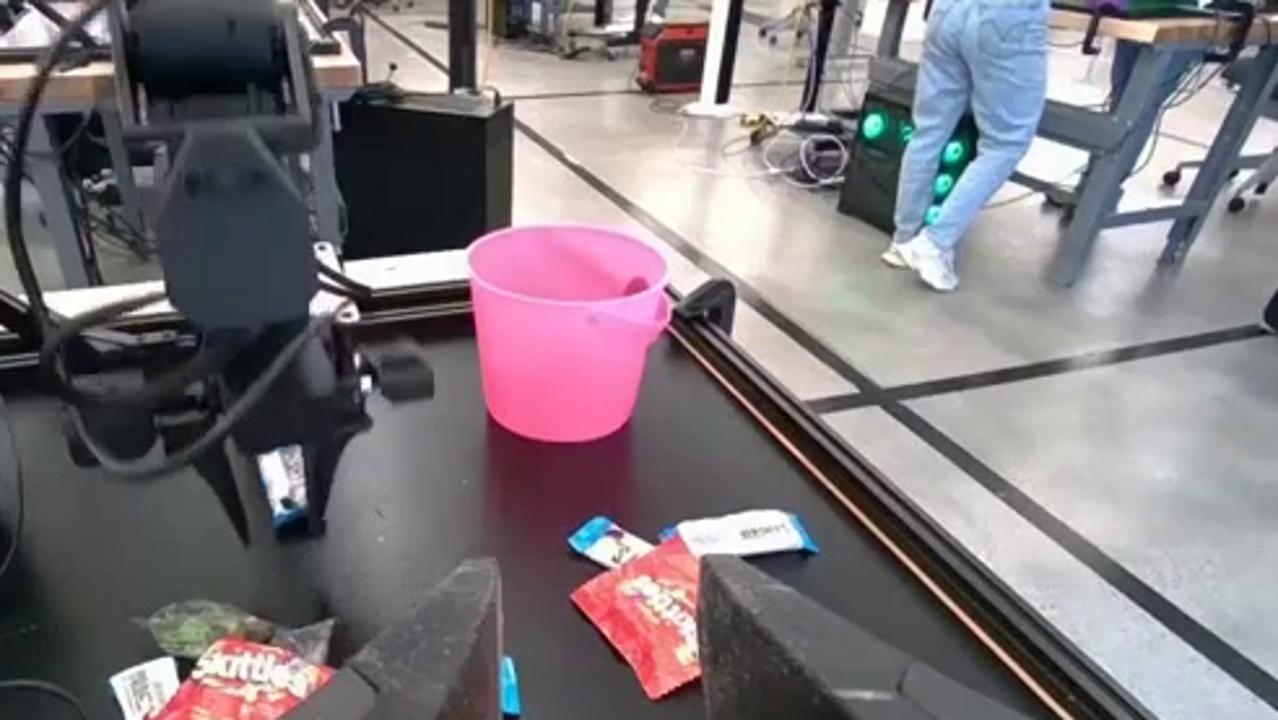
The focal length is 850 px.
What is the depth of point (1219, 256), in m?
3.306
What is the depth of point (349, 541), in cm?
51.9
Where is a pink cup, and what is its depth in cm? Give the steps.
Position in the image: (572, 308)
Endpoints: (477, 339), (663, 325)
Size in the image = √((663 - 477)² + (339 - 325)²) = 187 px
Physical size ≈ 12.9 cm
Distance from the camera = focal length · physical size / size in the image = 850 · 12.9 / 187 = 58.6 cm
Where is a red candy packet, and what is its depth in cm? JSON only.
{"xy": [248, 684], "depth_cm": 38.8}
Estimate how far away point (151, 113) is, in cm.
34.4
